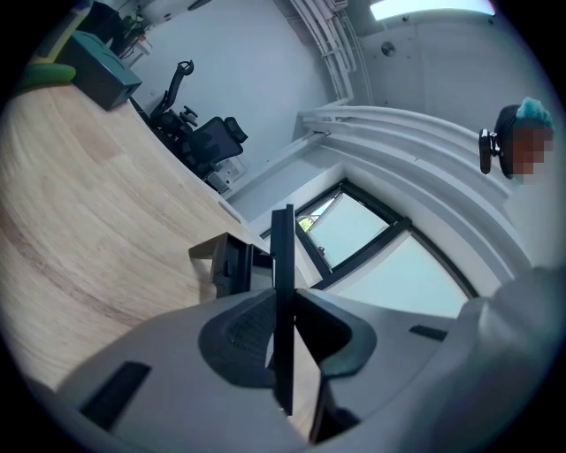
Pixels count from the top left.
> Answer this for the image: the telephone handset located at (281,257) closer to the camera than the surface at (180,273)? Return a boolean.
true
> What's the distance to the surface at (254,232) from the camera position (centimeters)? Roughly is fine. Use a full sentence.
The estimated depth of the surface at (254,232) from the camera is 57 cm.
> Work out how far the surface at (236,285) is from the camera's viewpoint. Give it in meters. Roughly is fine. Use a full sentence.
The z-distance from the camera to the surface at (236,285) is 0.16 m.
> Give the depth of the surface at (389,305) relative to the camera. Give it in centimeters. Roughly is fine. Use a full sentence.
The distance between the lens and the surface at (389,305) is 76 cm.
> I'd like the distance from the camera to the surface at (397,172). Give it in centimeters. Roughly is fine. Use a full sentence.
The camera is separated from the surface at (397,172) by 96 cm.
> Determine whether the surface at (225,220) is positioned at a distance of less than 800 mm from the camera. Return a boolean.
true
